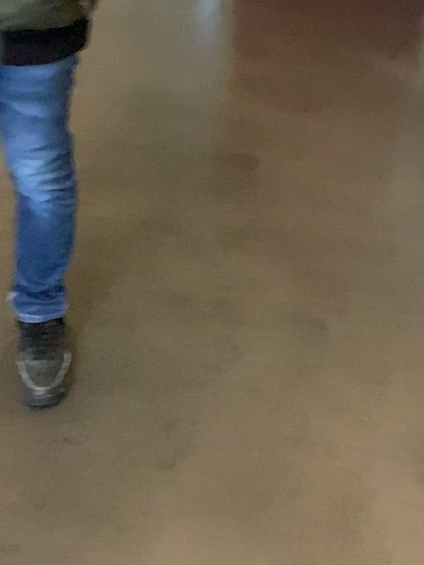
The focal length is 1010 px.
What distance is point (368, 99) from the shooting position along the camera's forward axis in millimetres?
3249

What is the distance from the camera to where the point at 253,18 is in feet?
12.4

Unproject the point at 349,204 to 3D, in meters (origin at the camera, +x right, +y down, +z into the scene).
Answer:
(0.37, -0.21, 2.74)

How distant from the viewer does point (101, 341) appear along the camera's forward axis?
2.24m

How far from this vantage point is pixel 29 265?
2.05 metres

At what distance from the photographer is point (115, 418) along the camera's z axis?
205 cm

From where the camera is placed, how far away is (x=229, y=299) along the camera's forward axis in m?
2.38

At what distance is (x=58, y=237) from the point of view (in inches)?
79.4

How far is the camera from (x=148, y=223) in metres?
2.61

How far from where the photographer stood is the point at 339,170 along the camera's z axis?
2.87m
